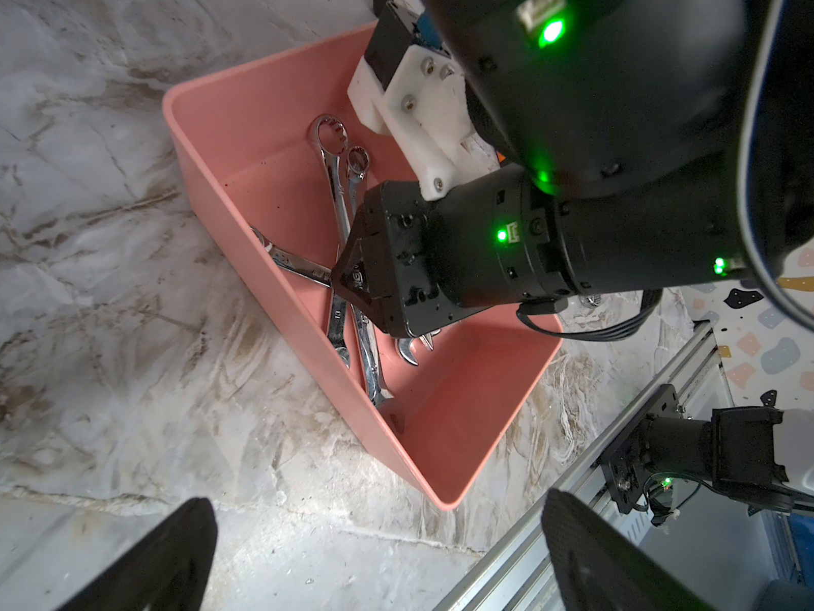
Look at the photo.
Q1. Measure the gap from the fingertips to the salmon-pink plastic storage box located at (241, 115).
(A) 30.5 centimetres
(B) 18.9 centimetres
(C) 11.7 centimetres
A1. (B) 18.9 centimetres

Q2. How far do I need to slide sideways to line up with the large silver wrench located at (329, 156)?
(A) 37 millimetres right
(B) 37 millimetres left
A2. (B) 37 millimetres left

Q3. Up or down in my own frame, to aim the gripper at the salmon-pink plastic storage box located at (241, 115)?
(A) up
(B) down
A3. (A) up

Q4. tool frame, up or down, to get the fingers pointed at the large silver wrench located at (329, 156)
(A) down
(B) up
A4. (B) up

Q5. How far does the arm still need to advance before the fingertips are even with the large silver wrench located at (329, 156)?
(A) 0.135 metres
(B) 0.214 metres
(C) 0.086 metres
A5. (B) 0.214 metres

